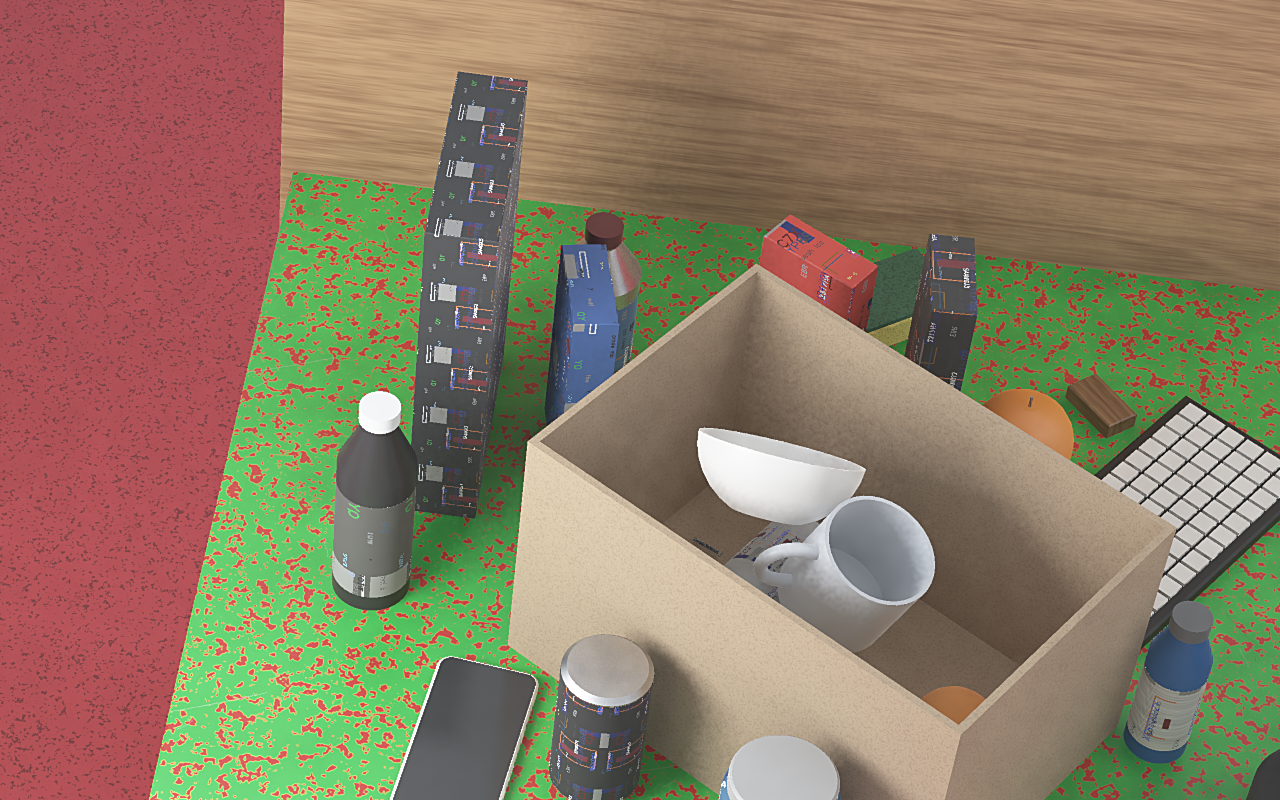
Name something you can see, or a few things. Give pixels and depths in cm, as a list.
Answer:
- mug (853, 571): 250.1 cm
- can (601, 718): 240.3 cm

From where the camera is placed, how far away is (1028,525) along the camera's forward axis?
99.08 inches

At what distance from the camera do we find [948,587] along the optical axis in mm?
2615

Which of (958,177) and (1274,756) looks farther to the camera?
(958,177)

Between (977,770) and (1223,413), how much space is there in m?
0.591

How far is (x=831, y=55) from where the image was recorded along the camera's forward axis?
9.165ft

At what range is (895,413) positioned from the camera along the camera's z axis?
2550mm

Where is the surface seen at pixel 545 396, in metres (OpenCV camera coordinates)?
(-0.076, -0.003, 2.767)

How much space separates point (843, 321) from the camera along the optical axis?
8.331ft

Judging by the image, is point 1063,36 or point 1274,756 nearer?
point 1274,756

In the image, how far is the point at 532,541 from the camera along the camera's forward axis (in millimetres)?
2485

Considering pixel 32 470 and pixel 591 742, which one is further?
pixel 32 470

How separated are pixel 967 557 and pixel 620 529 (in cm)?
31.5

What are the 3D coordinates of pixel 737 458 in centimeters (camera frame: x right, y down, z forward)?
(6.8, 4.1, 241.0)

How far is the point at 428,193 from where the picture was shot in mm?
2924

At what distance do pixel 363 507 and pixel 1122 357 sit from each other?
2.313 feet

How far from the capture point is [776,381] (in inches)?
103.24

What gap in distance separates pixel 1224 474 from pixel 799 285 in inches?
14.92
